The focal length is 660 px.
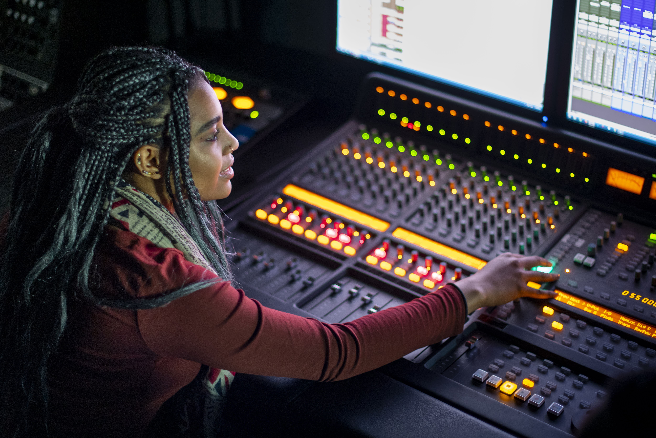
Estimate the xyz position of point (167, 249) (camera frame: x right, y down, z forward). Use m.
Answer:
(-0.28, 0.05, 1.16)

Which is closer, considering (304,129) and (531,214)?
(531,214)

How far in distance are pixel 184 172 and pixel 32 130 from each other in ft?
1.14

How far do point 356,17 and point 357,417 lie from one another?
1152 mm

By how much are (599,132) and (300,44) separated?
1.20 metres

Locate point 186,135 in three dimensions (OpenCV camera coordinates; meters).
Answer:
(-0.25, -0.15, 1.15)

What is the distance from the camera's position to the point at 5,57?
89.5 inches

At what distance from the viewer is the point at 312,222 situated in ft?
5.52

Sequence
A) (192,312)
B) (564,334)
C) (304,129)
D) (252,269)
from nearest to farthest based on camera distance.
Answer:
(192,312)
(564,334)
(252,269)
(304,129)

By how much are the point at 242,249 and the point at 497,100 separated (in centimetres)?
77

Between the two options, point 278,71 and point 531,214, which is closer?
point 531,214

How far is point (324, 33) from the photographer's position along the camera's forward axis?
2.33m

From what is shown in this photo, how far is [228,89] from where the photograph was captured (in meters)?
2.20

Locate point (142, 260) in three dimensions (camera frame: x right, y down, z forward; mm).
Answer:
(-310, 70, 1107)

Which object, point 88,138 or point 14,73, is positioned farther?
point 14,73

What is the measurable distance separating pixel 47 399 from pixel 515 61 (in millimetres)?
1301

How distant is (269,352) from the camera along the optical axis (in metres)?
1.14

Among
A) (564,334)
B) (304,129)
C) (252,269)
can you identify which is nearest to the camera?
(564,334)

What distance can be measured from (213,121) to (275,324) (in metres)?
0.39

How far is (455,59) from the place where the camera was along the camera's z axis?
1762mm

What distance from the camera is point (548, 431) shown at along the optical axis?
1.13 m

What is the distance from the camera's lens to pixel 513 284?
137cm

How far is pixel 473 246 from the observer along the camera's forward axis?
1.55 m
